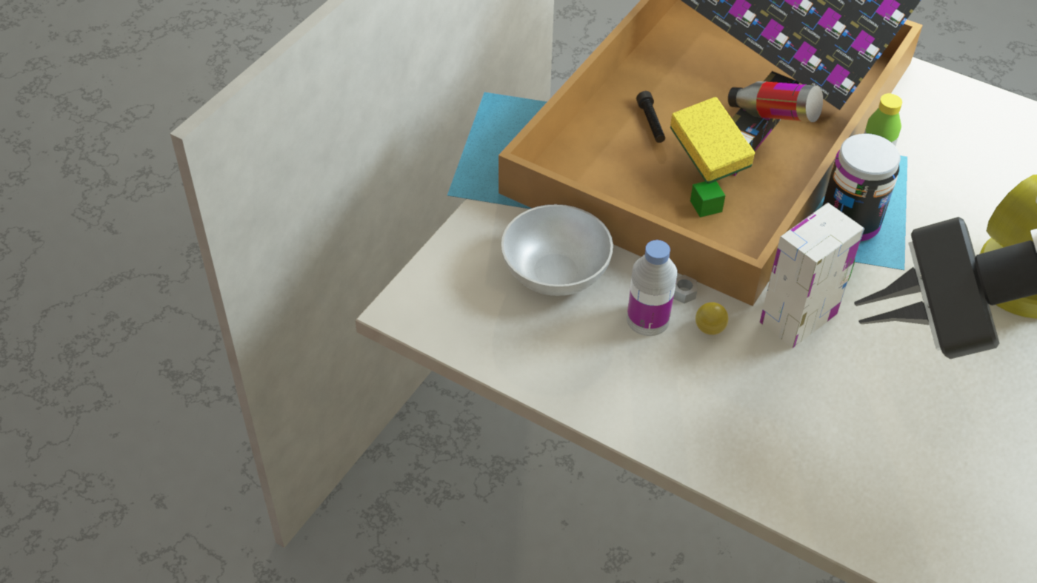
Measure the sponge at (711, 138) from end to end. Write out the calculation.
Real size ≈ 11.9 cm
Endpoints: (690, 106), (734, 173)
Size in the image = √((734 − 690)² + (173 − 106)²) = 80 px
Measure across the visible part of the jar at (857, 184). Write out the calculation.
Real size ≈ 8.4 cm
Endpoints: (830, 175), (891, 195)
Size in the image = √((891 − 830)² + (195 − 175)²) = 64 px
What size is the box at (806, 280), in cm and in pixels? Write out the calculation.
Real size ≈ 19.1 cm
Endpoints: (787, 344), (830, 204)
Size in the image = √((830 − 787)² + (344 − 204)²) = 146 px
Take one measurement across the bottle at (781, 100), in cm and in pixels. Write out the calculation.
Real size ≈ 13.9 cm
Endpoints: (728, 96), (822, 104)
Size in the image = √((822 − 728)² + (104 − 96)²) = 94 px
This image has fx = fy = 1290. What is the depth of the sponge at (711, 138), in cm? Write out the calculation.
Distance from the camera = focal length × real size ÷ size in the image = 1290 × 11.9 ÷ 80 = 191.9 cm
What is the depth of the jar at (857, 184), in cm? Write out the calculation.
Distance from the camera = focal length × real size ÷ size in the image = 1290 × 8.4 ÷ 64 = 169.3 cm
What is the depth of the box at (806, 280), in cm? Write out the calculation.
Distance from the camera = focal length × real size ÷ size in the image = 1290 × 19.1 ÷ 146 = 168.8 cm
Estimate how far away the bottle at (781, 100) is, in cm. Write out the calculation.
Distance from the camera = focal length × real size ÷ size in the image = 1290 × 13.9 ÷ 94 = 190.8 cm
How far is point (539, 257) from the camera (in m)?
1.763
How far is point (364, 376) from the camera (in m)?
2.370
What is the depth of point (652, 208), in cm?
182.8
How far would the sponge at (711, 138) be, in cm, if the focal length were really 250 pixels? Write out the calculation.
Distance from the camera = focal length × real size ÷ size in the image = 250 × 11.9 ÷ 80 = 37.2 cm
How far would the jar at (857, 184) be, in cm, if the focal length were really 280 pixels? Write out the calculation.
Distance from the camera = focal length × real size ÷ size in the image = 280 × 8.4 ÷ 64 = 36.8 cm
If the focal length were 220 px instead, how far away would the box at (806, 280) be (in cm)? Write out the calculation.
Distance from the camera = focal length × real size ÷ size in the image = 220 × 19.1 ÷ 146 = 28.8 cm
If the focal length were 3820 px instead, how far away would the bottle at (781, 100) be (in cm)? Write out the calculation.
Distance from the camera = focal length × real size ÷ size in the image = 3820 × 13.9 ÷ 94 = 564.9 cm
